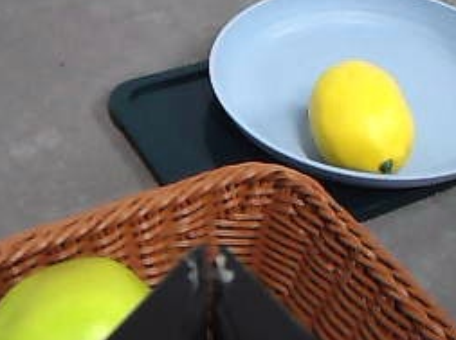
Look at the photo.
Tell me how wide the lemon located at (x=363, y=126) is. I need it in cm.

5.8

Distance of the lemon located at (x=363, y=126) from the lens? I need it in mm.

454

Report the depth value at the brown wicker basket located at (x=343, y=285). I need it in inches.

14.3

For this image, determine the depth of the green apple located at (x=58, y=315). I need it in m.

0.294

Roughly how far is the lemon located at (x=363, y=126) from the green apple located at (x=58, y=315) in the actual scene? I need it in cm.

22.1

